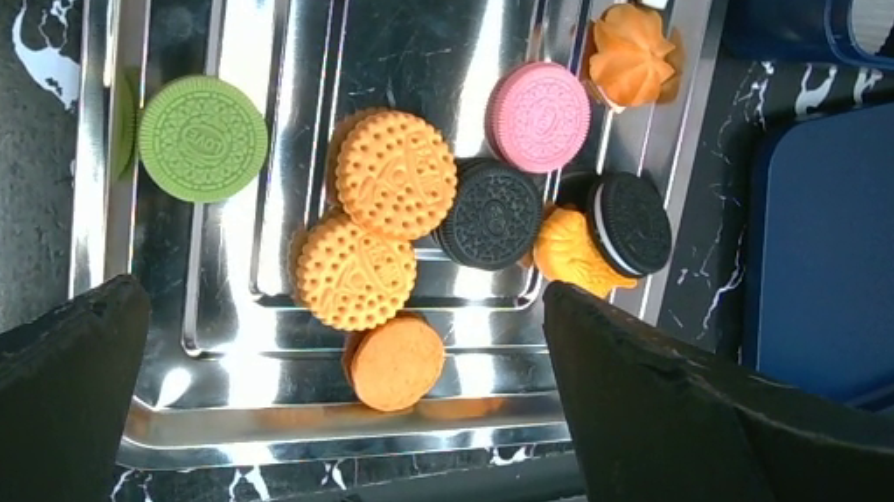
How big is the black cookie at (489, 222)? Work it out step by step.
Actual size ≈ 4.2 cm
Edge pixels: (474, 267), (509, 168)
Size in the image = √((509 - 474)² + (267 - 168)²) = 105 px
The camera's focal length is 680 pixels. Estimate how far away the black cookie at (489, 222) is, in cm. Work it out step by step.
Depth = focal length · actual size / size in the image = 680 · 4.2 / 105 = 27.2 cm
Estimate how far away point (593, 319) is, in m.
0.121
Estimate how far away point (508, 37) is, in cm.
27.5
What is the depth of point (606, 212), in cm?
28.1
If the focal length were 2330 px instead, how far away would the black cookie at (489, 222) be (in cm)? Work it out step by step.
Depth = focal length · actual size / size in the image = 2330 · 4.2 / 105 = 93.2 cm
